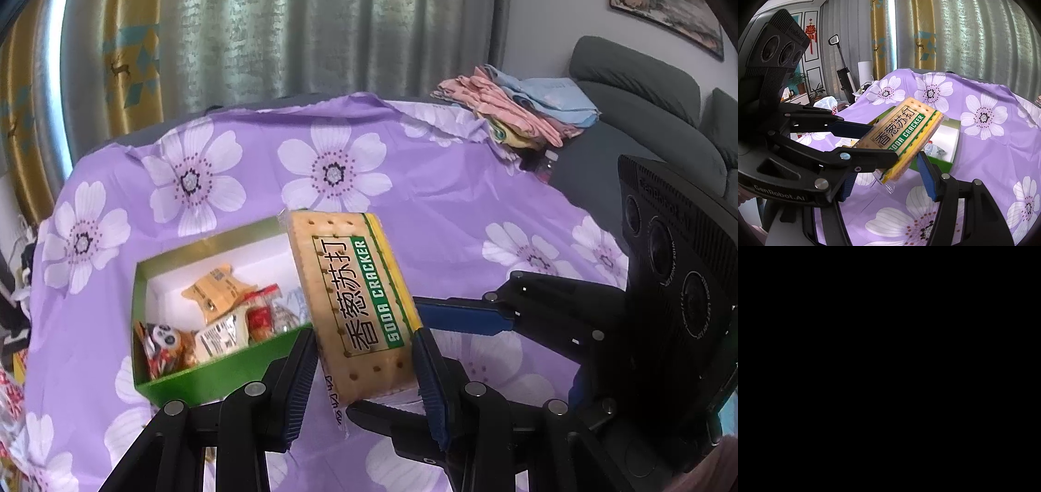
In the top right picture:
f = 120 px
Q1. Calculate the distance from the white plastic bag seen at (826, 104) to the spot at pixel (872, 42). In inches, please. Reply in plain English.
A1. As the crow flies, the white plastic bag seen at (826, 104) to the spot at pixel (872, 42) is 35.0 inches.

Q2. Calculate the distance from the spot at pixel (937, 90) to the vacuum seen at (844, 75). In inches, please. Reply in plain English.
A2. As the crow flies, the spot at pixel (937, 90) to the vacuum seen at (844, 75) is 45.9 inches.

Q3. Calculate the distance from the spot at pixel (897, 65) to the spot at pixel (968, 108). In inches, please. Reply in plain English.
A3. As the crow flies, the spot at pixel (897, 65) to the spot at pixel (968, 108) is 32.9 inches.

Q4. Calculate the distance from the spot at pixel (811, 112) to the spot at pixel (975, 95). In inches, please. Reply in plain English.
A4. As the crow flies, the spot at pixel (811, 112) to the spot at pixel (975, 95) is 23.0 inches.

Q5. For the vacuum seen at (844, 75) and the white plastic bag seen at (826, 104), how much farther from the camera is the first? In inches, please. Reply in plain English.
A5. The depth of the vacuum seen at (844, 75) exceeds that of the white plastic bag seen at (826, 104) by 18.1 inches.

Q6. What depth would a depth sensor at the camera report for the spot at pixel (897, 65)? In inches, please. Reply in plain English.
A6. In this image, the depth of the spot at pixel (897, 65) is roughly 41.0 inches.

